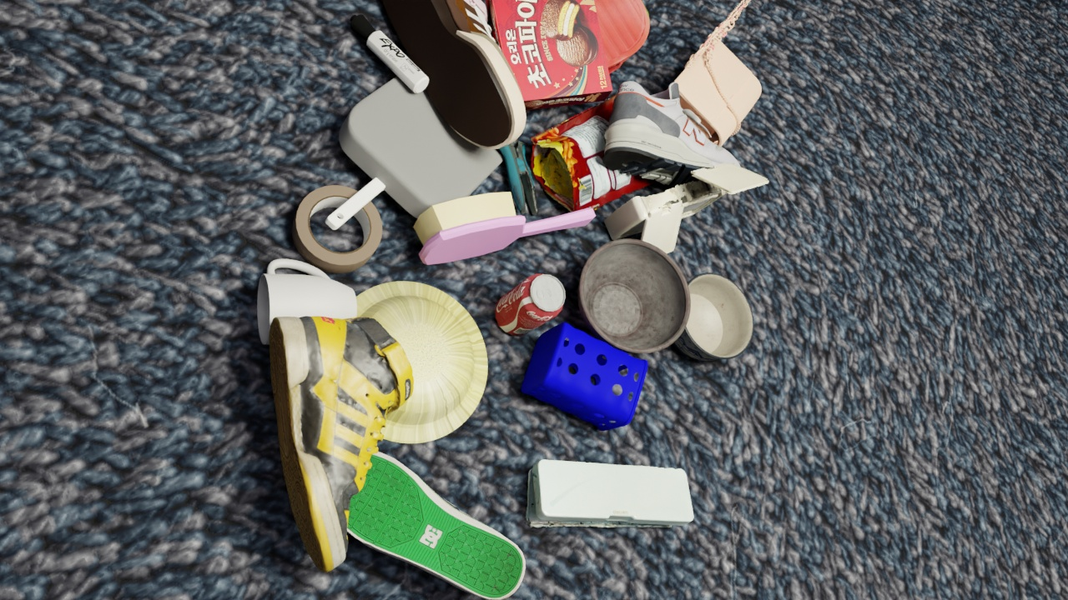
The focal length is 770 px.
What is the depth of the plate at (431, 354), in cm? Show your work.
Opposite edges: (414, 281), (414, 444)
Physical span across the line of sight ≈ 17.9 cm
Apparent span = 444 - 281 = 163 px
Distance = focal length * physical span / apparent span = 770 * 17.9 / 163 = 84.6 cm
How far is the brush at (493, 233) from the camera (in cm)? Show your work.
Opposite edges: (418, 254), (594, 211)
Physical span across the line of sight ≈ 21.5 cm
Apparent span = sqrt((594 - 418)^2 + (254 - 211)^2) = 181 px
Distance = focal length * physical span / apparent span = 770 * 21.5 / 181 = 91.5 cm
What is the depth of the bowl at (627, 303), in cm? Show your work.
Opposite edges: (634, 239), (634, 353)
Physical span across the line of sight ≈ 14.2 cm
Apparent span = 353 - 239 = 114 px
Distance = focal length * physical span / apparent span = 770 * 14.2 / 114 = 95.9 cm
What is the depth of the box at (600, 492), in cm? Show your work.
Opposite edges: (527, 492), (690, 492)
Physical span across the line of sight ≈ 18.8 cm
Apparent span = 690 - 527 = 163 px
Distance = focal length * physical span / apparent span = 770 * 18.8 / 163 = 88.8 cm
